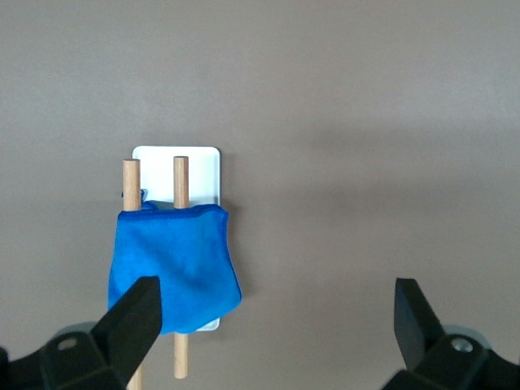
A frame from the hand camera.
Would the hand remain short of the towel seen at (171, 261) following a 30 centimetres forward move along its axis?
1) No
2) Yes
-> 1
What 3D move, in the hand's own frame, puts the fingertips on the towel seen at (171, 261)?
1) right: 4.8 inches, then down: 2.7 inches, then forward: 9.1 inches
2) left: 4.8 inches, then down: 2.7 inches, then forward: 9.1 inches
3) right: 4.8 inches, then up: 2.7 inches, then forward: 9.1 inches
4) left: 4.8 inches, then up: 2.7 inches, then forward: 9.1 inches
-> 2
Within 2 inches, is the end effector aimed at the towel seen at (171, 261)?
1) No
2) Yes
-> 1
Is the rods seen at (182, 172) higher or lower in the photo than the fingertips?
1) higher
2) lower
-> 1
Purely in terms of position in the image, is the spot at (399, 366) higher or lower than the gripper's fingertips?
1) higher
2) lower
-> 2
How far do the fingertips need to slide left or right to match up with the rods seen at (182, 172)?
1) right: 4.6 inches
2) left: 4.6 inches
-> 2
